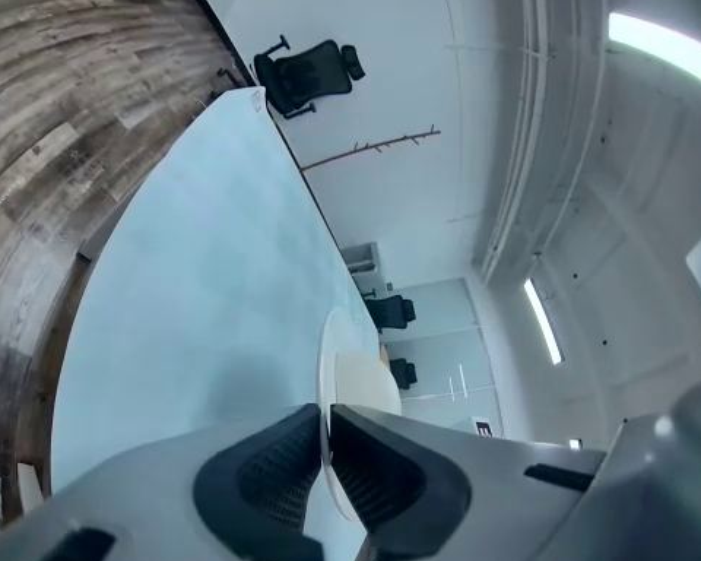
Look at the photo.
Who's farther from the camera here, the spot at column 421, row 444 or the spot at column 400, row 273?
Probably the spot at column 400, row 273.
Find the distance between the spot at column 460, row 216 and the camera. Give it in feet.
Approximately 11.5 feet.
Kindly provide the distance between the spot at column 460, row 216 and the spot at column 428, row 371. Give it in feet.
It's about 8.6 feet.
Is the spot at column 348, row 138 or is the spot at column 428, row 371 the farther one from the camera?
The spot at column 428, row 371 is farther.
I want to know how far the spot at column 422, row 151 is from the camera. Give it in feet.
8.5 feet, roughly.
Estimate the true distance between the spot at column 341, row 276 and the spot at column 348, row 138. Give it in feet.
They're about 8.0 feet apart.
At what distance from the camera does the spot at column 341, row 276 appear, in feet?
Approximately 2.0 feet.
